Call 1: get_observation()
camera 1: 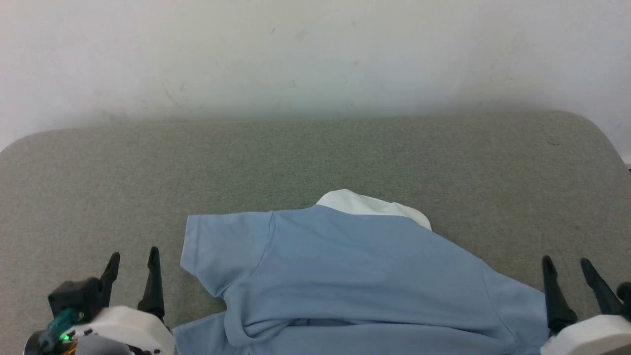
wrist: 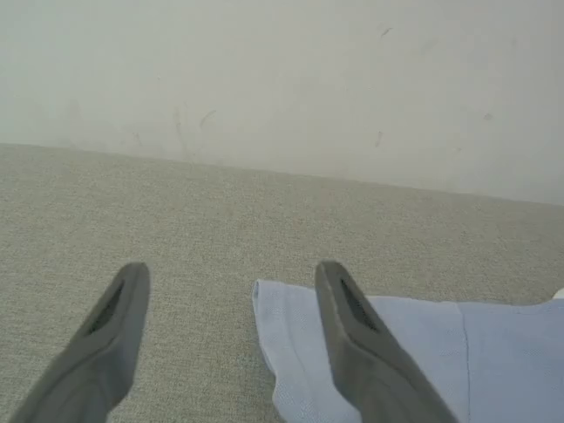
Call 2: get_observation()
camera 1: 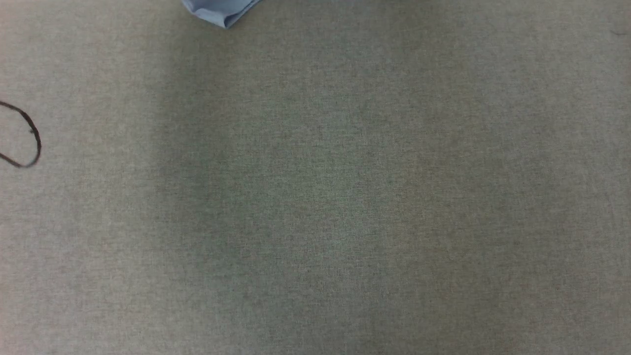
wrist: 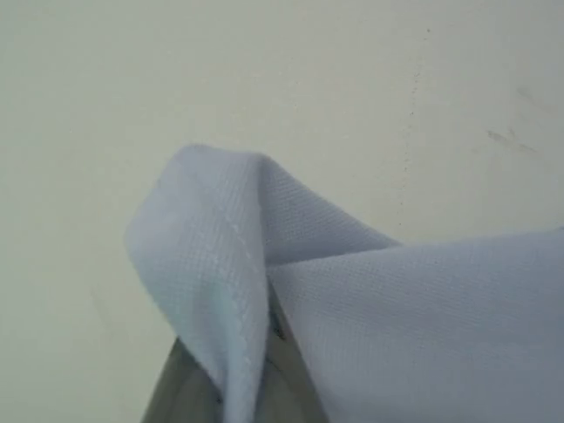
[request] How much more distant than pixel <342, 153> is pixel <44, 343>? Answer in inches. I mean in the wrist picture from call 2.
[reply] 2.8 inches.
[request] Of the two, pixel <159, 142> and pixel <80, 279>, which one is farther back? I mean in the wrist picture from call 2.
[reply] Pixel <80, 279>.
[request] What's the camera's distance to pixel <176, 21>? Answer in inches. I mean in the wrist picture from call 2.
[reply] 10.9 inches.
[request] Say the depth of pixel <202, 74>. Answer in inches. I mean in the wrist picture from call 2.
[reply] 10.3 inches.
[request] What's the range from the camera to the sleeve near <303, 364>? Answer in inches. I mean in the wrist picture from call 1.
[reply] 9.2 inches.
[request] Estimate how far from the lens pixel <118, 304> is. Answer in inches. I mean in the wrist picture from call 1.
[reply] 3.4 inches.
